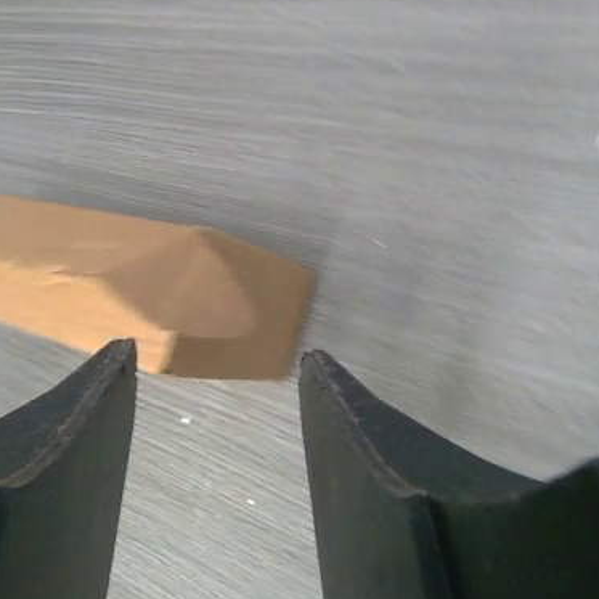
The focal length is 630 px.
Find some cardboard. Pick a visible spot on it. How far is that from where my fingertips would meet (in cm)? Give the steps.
Where the fingertips would meet: at (215, 359), depth ≈ 14.9 cm
Cardboard: at (212, 307), depth ≈ 21.1 cm
Ahead = object depth - fingertip depth = 21.1 - 14.9 = 6.2 cm
Right of the fingertips ≈ -0.2 cm
Down from the fingertips ≈ -1.0 cm
Total distance = √(ahead² + right² + down²) = √(6.2² + (-0.2)² + (-1.0)²) = 6.3 cm
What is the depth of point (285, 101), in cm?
30.5
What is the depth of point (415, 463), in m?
0.080
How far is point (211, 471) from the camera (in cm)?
29.1
